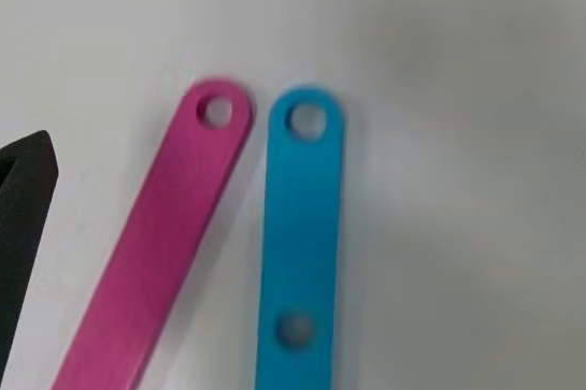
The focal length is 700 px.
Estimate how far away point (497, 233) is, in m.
0.171
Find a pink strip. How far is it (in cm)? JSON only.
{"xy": [137, 301], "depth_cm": 16.9}
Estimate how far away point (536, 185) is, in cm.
17.2
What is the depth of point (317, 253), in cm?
16.8
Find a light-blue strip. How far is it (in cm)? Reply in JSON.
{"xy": [298, 301], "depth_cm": 16.6}
